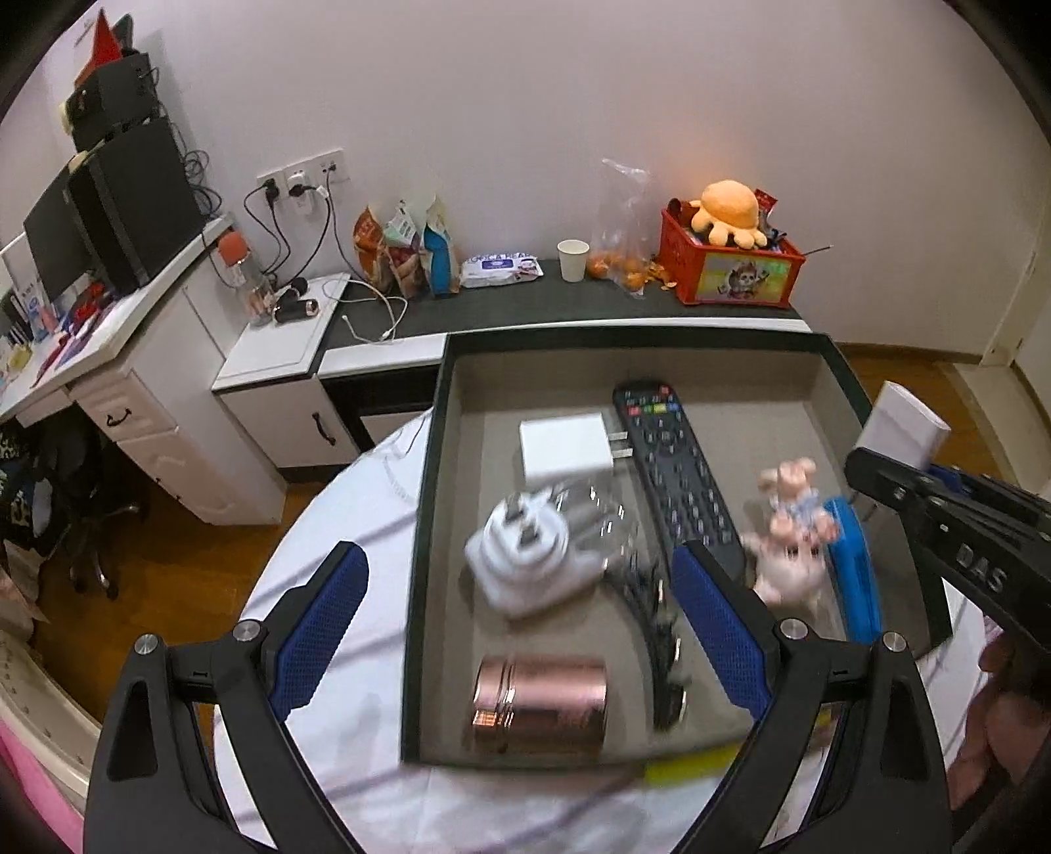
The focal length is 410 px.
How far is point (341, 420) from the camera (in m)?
0.899
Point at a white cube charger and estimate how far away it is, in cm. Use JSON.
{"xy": [565, 447], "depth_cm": 22.5}
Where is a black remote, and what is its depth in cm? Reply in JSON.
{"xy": [670, 473], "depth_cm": 21.9}
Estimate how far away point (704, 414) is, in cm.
26.3
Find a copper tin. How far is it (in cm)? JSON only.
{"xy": [538, 703], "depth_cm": 12.9}
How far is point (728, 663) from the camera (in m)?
0.070
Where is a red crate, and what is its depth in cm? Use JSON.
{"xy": [729, 269], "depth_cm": 78.0}
